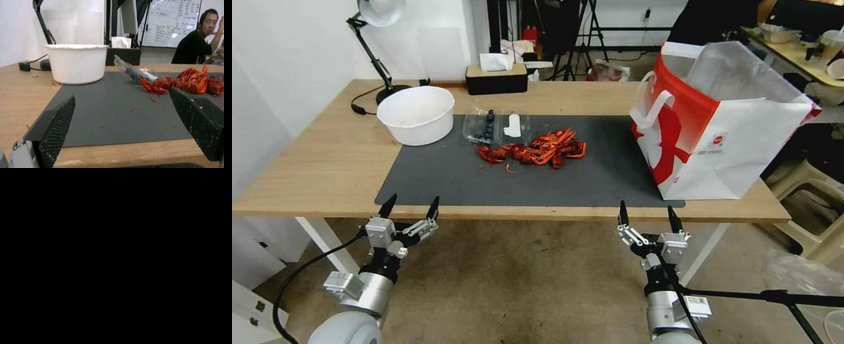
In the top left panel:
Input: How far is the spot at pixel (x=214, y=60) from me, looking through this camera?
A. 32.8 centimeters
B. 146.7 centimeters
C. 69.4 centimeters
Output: B
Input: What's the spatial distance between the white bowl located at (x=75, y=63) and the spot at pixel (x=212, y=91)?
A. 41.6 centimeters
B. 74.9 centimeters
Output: A
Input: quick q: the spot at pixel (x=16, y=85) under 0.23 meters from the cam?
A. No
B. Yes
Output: A
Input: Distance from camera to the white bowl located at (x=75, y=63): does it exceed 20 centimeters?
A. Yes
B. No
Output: A
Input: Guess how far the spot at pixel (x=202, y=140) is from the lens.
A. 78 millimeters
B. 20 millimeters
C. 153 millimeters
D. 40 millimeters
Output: A
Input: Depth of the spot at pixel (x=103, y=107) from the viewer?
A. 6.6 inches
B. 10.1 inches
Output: B
